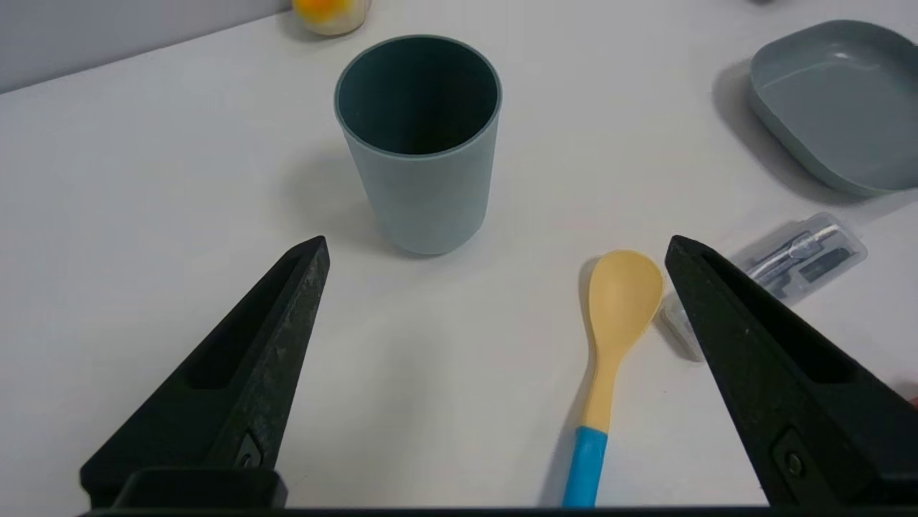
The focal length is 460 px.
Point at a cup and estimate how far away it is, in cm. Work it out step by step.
Location: (419, 87)
Endpoints: (398, 245), (426, 35)
Apparent size = √((426 − 398)² + (245 − 35)²) = 212 px
True size ≈ 10.9 cm
Distance = focal length × true size ÷ apparent size = 460 × 10.9 ÷ 212 = 23.7 cm
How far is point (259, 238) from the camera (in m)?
0.291
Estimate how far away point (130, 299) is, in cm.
27.4
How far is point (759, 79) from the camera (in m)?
0.328
